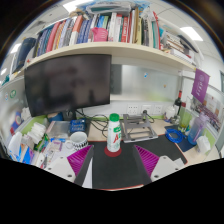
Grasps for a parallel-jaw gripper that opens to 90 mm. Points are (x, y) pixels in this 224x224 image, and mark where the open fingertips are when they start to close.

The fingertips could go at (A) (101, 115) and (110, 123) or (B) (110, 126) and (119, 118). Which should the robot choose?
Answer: B

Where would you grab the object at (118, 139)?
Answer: [[107, 125], [121, 118]]

